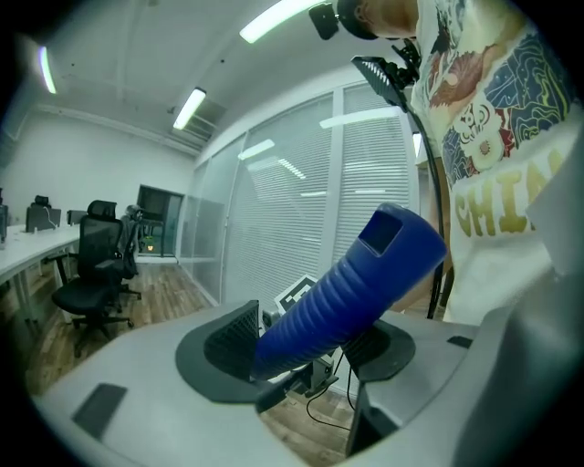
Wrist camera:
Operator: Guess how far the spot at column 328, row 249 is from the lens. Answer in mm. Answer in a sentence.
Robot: From the lens, the spot at column 328, row 249 is about 842 millimetres away.
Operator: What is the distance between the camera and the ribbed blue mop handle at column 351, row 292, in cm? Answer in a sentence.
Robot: In camera coordinates, the ribbed blue mop handle at column 351, row 292 has a depth of 6.0 centimetres.
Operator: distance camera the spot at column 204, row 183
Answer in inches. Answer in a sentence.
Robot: In this image, the depth of the spot at column 204, row 183 is roughly 87.5 inches.
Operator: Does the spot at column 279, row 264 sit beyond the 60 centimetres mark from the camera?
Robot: yes
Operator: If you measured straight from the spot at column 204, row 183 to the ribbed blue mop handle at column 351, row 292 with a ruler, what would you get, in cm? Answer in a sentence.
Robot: Measured in 3D, the distance from the spot at column 204, row 183 to the ribbed blue mop handle at column 351, row 292 is 294.2 centimetres.
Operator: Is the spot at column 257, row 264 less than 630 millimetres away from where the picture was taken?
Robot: no
